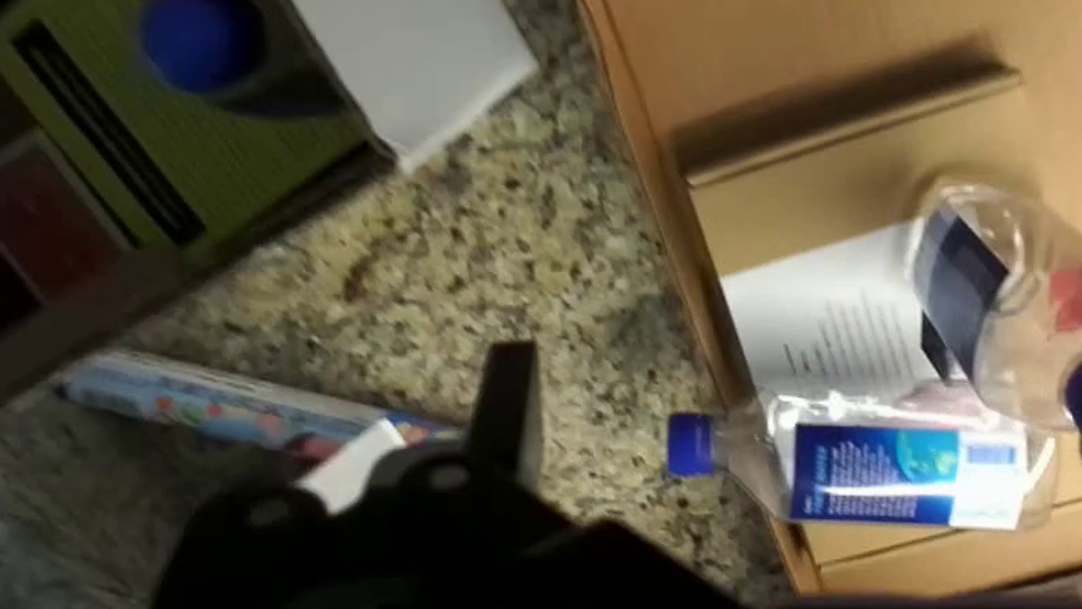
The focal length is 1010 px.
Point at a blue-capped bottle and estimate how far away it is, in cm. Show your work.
Pixel: (922, 460)
Endpoints: (668, 443), (1054, 459)
Apparent size = sqrt((1054 - 668)**2 + (459 - 443)**2) = 386 px
Actual size ~ 18.2 cm
Distance = focal length * actual size / apparent size = 1010 * 18.2 / 386 = 47.6 cm
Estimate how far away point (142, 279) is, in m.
0.315
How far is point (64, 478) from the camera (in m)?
0.534
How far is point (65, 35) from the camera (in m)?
0.467
